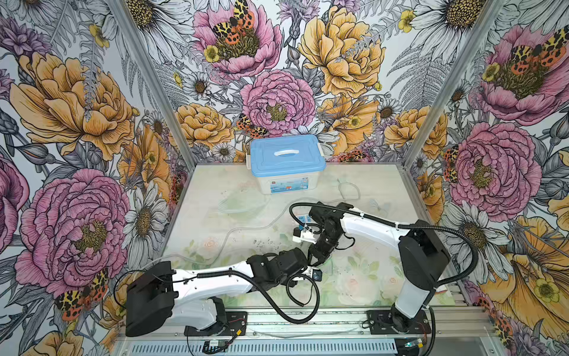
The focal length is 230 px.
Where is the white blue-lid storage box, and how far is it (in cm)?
(280, 164), 99.9 cm
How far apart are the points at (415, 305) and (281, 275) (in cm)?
36.1
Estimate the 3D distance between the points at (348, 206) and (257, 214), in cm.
49.8
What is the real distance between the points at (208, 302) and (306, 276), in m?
0.287
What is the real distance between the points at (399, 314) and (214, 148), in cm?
107.4
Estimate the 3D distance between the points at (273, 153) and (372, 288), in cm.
68.3
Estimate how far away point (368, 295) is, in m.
0.815
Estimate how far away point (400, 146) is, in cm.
119.7
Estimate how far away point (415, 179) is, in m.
1.217
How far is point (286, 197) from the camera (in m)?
1.088
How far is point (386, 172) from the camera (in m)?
1.219
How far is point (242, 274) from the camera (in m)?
0.522
